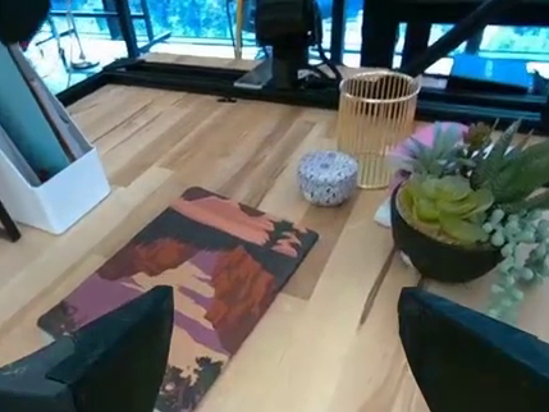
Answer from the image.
fingertip-to-small speckled pot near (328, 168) distance: 361 mm.
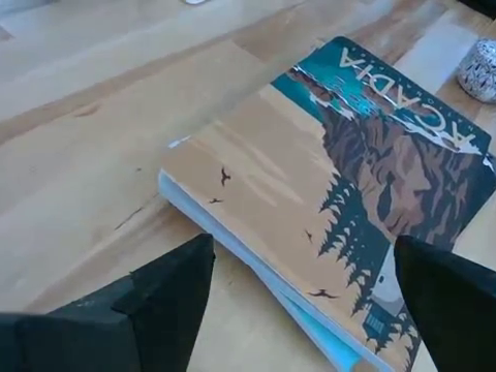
fingertip-to-small speckled pot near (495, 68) distance: 341 mm.
